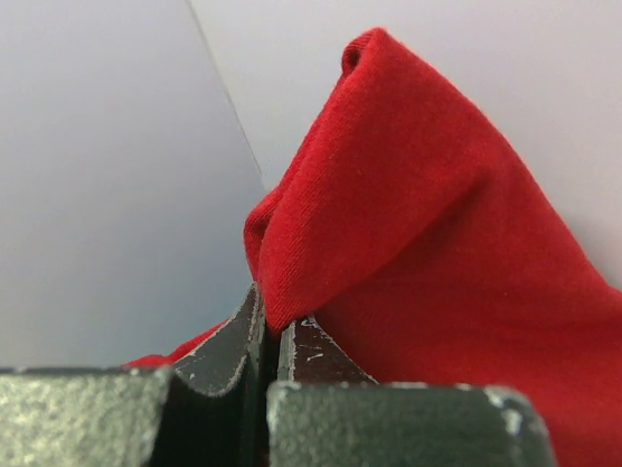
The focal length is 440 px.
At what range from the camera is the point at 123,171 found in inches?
9.87

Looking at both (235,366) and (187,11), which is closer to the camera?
(235,366)

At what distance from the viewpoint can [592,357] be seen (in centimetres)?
17.9

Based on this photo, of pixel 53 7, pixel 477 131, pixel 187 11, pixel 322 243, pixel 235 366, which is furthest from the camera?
pixel 187 11

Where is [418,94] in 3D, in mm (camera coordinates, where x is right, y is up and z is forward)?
(28, 36, 116)

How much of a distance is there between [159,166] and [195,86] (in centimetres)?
5.4

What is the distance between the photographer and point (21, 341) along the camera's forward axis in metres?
0.23

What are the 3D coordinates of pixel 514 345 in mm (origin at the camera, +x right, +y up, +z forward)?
(78, -43, 168)

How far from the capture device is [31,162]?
0.22 meters

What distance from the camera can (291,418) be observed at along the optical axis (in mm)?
31

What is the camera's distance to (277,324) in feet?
0.34

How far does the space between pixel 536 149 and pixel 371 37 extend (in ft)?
0.32

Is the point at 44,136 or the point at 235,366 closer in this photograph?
the point at 235,366

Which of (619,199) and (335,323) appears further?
(619,199)

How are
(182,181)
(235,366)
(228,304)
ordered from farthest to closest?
(228,304), (182,181), (235,366)

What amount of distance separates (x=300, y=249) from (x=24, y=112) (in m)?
0.18

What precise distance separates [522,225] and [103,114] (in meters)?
0.21

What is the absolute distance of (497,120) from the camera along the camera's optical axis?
0.568 feet

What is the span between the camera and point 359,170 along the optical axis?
109mm

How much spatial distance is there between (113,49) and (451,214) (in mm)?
197

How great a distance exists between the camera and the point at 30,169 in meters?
0.22

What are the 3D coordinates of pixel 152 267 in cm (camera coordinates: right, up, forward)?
(-10.2, -2.2, 27.9)

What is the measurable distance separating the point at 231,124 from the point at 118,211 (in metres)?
0.09
